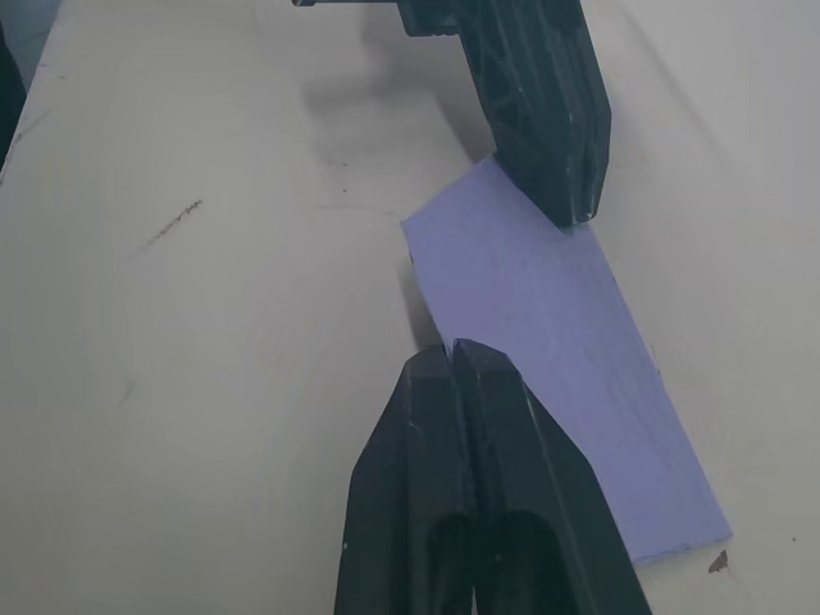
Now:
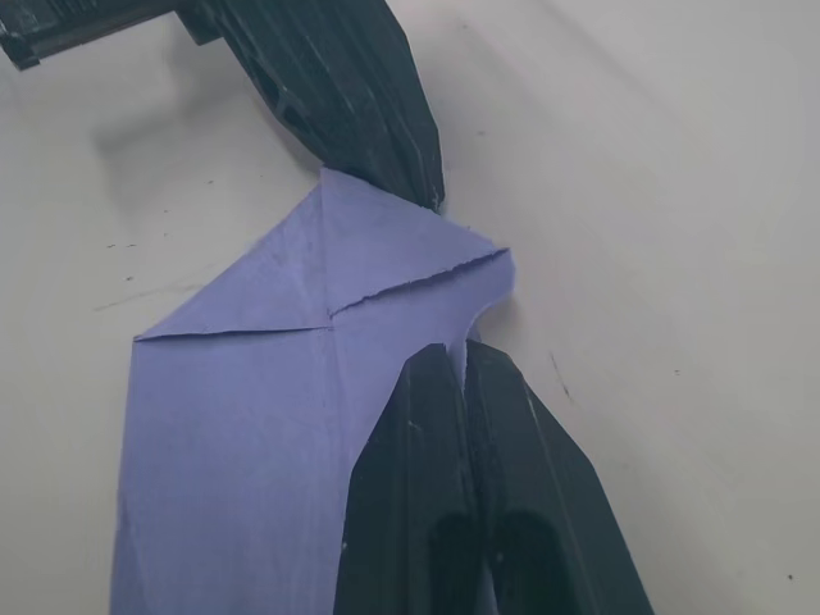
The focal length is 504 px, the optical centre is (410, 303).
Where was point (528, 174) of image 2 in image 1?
[679, 193]
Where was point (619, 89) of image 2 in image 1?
[752, 146]
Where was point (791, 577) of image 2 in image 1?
out of view
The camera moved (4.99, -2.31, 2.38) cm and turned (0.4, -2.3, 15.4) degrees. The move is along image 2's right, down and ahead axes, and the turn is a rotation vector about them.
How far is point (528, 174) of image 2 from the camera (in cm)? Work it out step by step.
In image 1: (679, 193)
Lens distortion: small
Corrected for the turn = (679, 193) rotated by (-0.4, 2.3, -15.4) degrees = (665, 123)
Parallax in x = 665 − 528 = 137 px
Pixels from centre = 665 − 410 = 255 px
Depth = (focal length × move right − pixels from centre × move ahead) / parallax = (504 × 4.99 − 255 × 2.38) / 137 = (2514.96 − 606.9) / 137 = 1908.06 / 137 = 13.9 cm
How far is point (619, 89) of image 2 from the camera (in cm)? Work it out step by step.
In image 1: (752, 146)
Lens distortion: small
Corrected for the turn = (752, 146) rotated by (-0.4, 2.3, -15.4) degrees = (726, 56)
Parallax in x = 726 − 619 = 107 px
Pixels from centre = 726 − 410 = 316 px
Depth = (focal length × move right − pixels from centre × move ahead) / parallax = (504 × 4.99 − 316 × 2.38) / 107 = (2514.96 − 752.08) / 107 = 1762.88 / 107 = 16.5 cm
